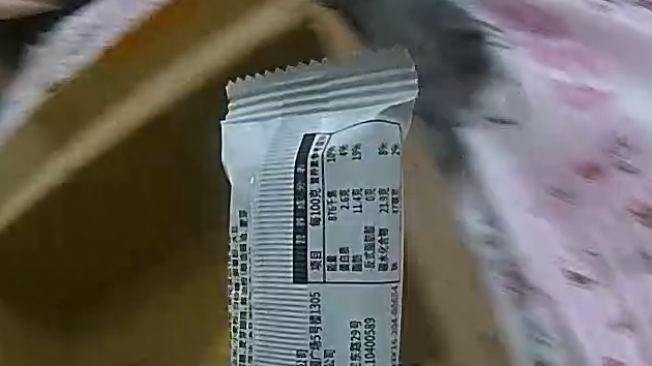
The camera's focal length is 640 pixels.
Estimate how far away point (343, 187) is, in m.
0.11
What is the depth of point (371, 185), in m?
0.11
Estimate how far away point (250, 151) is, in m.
0.12
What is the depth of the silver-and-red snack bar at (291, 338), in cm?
11.7
